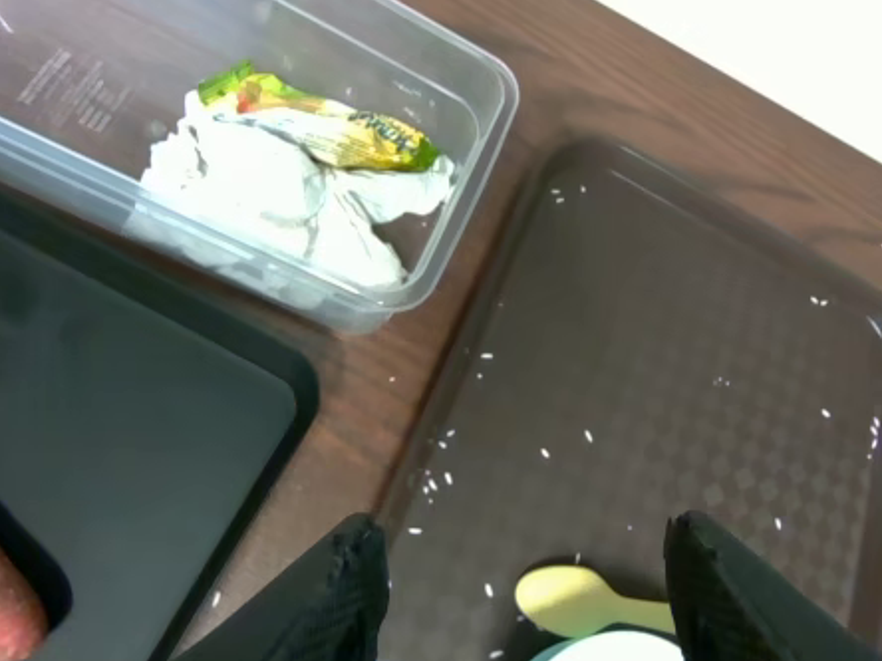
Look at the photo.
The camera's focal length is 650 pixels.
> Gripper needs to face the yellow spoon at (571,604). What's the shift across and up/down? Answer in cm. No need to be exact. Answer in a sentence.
The gripper is lined up with the yellow spoon at (571,604) once it moves 3 cm right and 21 cm down.
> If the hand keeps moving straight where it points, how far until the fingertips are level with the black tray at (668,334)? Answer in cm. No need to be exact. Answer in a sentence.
For the fingertips to be even with the black tray at (668,334), the arm must advance 28 cm.
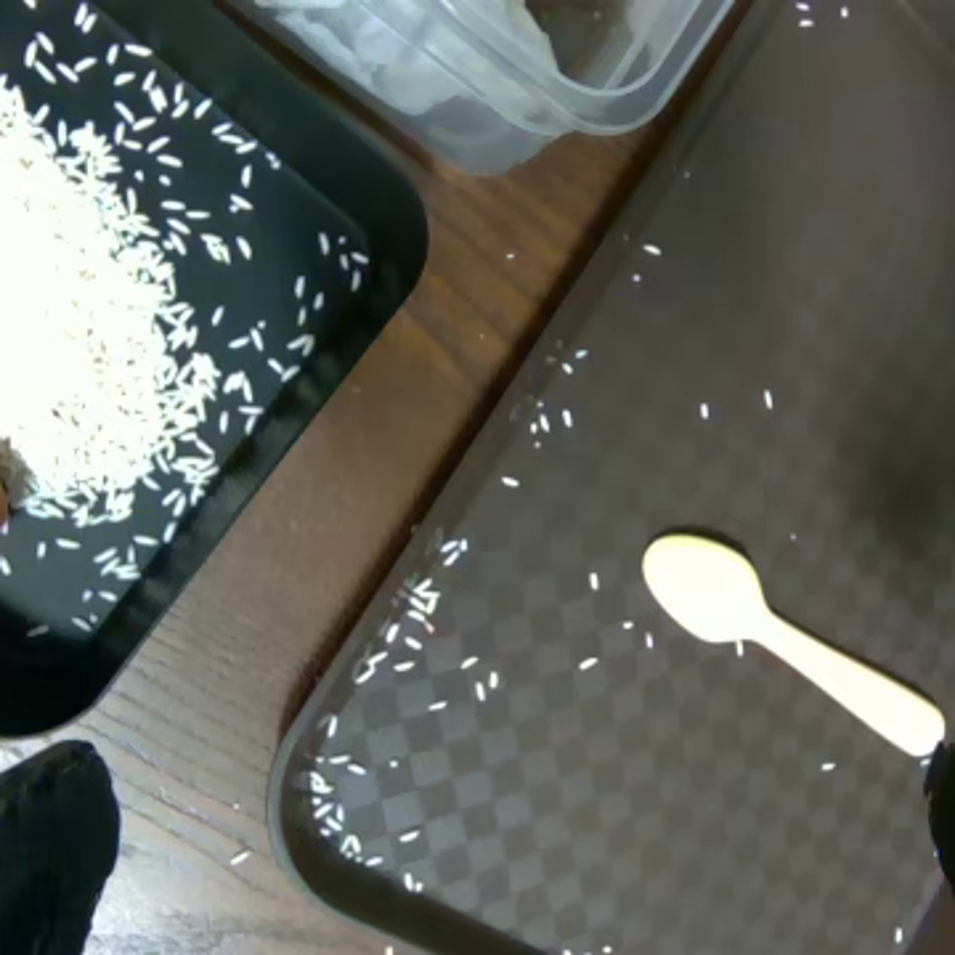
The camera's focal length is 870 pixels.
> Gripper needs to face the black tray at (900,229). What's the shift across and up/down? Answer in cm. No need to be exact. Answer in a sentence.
The gripper is lined up with the black tray at (900,229) once it moves 15 cm right and 1 cm up.
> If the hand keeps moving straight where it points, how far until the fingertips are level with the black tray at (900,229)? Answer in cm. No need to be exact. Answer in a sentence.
For the fingertips to be even with the black tray at (900,229), the arm must advance 28 cm.
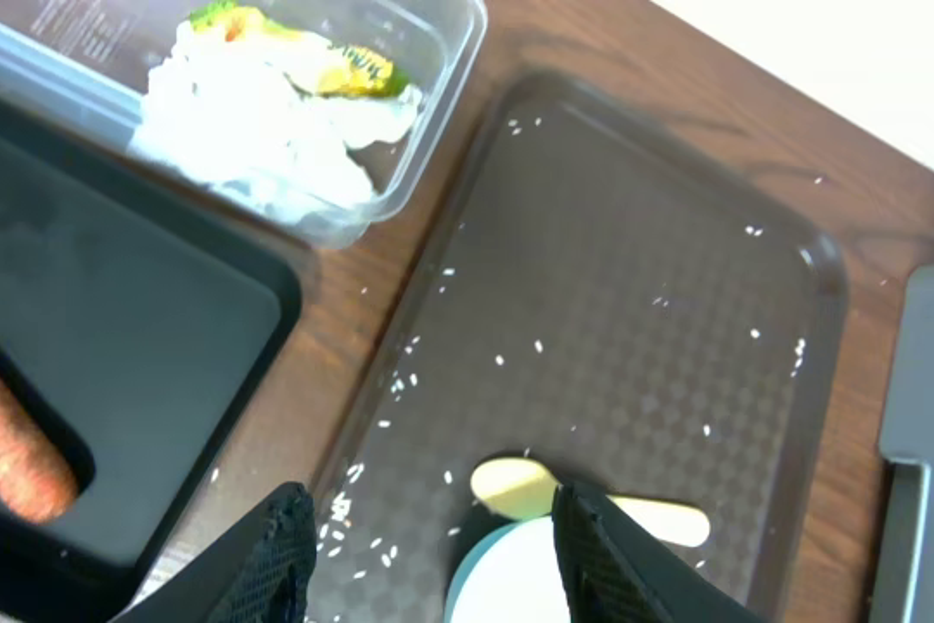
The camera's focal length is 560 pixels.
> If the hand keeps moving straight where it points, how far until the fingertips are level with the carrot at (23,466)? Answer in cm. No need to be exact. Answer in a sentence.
For the fingertips to be even with the carrot at (23,466), the arm must advance 12 cm.
